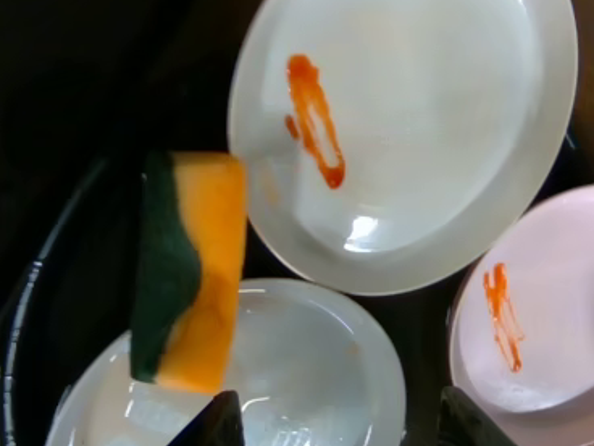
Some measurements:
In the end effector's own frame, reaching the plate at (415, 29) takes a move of 4 centimeters right, 5 centimeters up and 20 centimeters forward.
